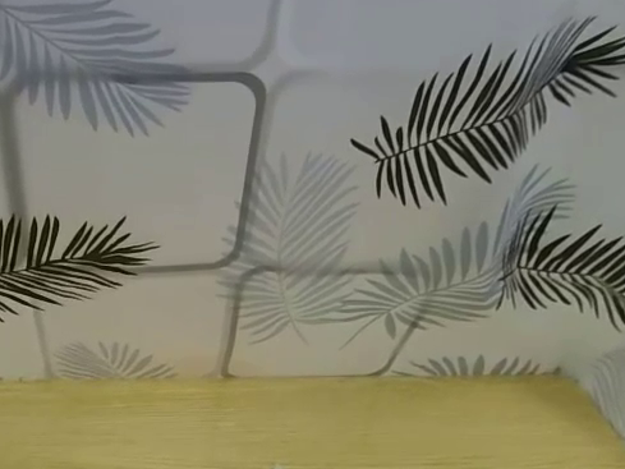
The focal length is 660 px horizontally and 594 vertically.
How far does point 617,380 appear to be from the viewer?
0.785 meters

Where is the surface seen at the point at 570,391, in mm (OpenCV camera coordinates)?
(285, 201, 818)

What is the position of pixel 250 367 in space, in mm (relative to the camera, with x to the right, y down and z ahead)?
(-66, 163, 724)

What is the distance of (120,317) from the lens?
62.5 centimetres

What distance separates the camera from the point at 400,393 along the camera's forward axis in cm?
77.4

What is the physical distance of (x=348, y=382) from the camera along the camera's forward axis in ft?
2.535

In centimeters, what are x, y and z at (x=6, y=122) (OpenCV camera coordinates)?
(-22.5, -9.5, 47.1)

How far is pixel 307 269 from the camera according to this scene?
0.626m

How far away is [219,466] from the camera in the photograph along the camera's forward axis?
62.5cm

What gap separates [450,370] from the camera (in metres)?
0.799

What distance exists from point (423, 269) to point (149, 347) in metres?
0.280

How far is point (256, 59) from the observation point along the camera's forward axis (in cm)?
49.9

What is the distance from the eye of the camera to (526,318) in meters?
0.744
